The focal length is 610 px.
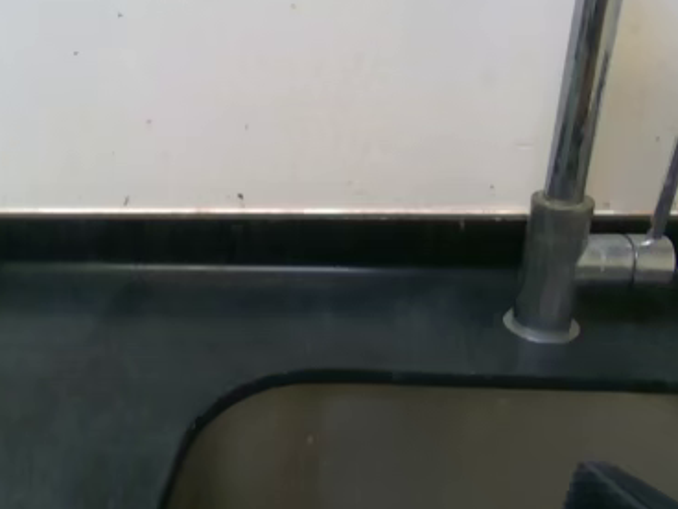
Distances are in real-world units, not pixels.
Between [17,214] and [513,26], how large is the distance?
422mm

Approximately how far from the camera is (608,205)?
1.694 ft

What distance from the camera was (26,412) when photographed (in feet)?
1.122

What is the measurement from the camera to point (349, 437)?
398 millimetres

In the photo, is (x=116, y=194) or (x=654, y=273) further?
(x=116, y=194)

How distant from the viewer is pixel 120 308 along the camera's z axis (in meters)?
0.446

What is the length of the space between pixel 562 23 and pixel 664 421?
0.911ft

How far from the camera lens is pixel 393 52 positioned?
455mm

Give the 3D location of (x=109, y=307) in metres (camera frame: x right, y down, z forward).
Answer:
(-0.177, 0.041, 0.449)

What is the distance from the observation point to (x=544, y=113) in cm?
47.6

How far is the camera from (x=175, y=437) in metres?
0.324

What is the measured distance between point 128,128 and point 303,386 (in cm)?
25.4

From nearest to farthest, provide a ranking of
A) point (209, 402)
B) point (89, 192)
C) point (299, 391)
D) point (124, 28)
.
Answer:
point (209, 402) < point (299, 391) < point (124, 28) < point (89, 192)

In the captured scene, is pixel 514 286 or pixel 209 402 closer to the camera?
pixel 209 402

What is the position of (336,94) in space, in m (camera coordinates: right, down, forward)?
(-0.004, -0.121, 0.466)

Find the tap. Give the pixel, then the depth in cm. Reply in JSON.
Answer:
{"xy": [575, 150], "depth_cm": 38.0}

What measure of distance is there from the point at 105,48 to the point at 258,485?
0.340 metres

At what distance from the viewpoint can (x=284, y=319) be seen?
0.433m
